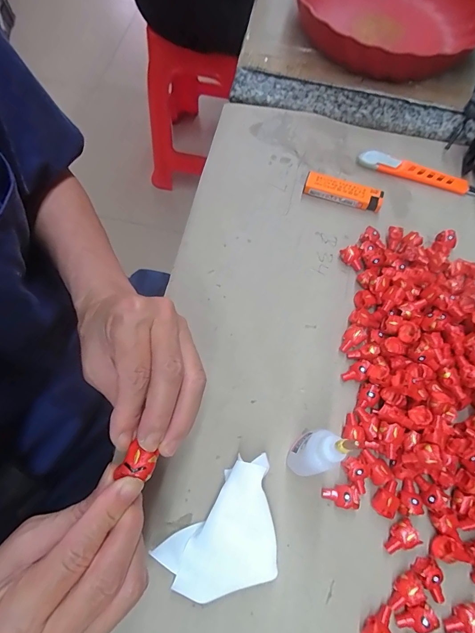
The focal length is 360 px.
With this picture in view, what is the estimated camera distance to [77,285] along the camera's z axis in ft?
0.890

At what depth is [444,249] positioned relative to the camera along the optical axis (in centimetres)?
33.7

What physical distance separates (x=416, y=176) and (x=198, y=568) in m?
0.419

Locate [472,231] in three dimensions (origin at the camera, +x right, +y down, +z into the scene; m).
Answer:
(0.249, -0.090, 0.374)

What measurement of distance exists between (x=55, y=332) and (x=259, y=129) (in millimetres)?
310

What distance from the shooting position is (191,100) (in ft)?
4.421

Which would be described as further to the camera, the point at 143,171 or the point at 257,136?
the point at 143,171

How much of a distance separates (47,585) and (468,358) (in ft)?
1.021

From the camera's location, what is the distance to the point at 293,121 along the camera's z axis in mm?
412

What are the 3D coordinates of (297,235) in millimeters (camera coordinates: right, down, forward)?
(60, -81, 355)

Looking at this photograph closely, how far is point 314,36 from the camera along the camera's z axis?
42.0 centimetres

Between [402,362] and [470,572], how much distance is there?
0.502 feet

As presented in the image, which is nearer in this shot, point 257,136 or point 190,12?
point 257,136

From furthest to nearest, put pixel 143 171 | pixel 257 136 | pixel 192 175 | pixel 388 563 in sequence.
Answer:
pixel 143 171
pixel 192 175
pixel 257 136
pixel 388 563

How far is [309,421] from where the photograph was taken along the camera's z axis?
287 millimetres

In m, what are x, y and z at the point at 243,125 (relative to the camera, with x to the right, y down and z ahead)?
(0.007, -0.222, 0.413)

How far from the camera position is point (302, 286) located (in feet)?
1.103

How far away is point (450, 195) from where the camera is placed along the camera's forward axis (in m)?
0.388

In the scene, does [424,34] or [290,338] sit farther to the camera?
[424,34]

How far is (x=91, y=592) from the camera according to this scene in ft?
0.530

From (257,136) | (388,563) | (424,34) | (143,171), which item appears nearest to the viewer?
(388,563)

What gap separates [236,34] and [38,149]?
62.8cm

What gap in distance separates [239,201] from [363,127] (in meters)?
0.188
